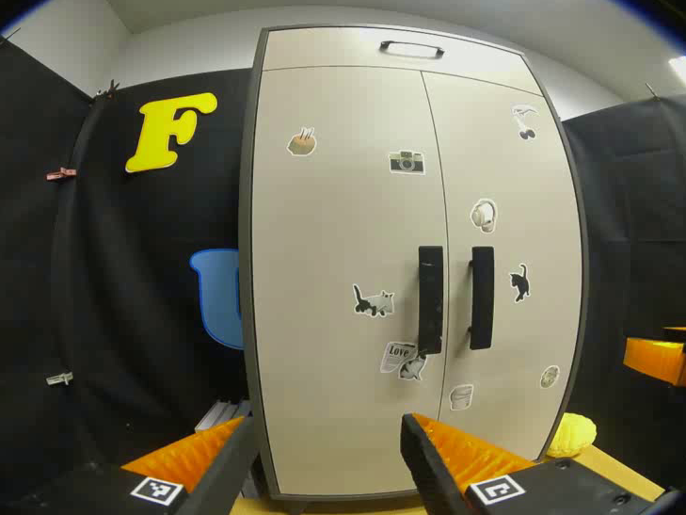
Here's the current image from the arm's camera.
Query: is the beige double-door shoe cabinet at (339, 313) further away than 77 centimetres from cam
Return JSON.
Result: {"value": false}
Query: What distance is the point at (311, 298) from the camera at, in cm? Roughly is fine. Return JSON.
Result: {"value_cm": 37}
Query: What depth does the camera see the point at (97, 252) at, in cm? Roughly is fine. Return JSON.
Result: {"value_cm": 67}
Query: Any idea how far the beige double-door shoe cabinet at (339, 313) is from the point at (504, 362), in cm? Roughly is fine. Return JSON.
Result: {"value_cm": 26}
Query: How far is the point at (413, 268) from me, looking through this camera, in cm? Roughly is fine. Return JSON.
Result: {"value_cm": 38}
Query: Depth reading at the point at (244, 213), in cm? Roughly is fine. Return JSON.
Result: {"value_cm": 37}
